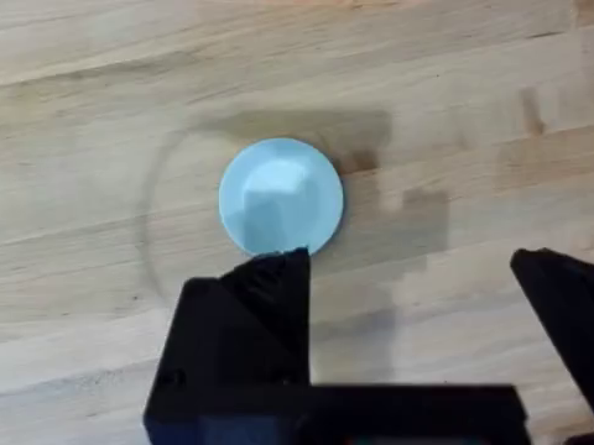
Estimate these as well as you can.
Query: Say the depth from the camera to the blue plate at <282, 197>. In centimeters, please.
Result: About 42.2 centimeters.
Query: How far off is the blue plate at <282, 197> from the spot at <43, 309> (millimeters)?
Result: Close to 250 millimeters.
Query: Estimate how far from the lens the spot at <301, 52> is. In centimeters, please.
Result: Approximately 41.2 centimeters.
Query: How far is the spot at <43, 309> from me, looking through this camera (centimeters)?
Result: Looks like 43.3 centimeters.
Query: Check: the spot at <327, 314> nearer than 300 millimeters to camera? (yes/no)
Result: No
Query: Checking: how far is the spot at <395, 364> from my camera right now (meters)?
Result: Somewhere near 0.449 meters.
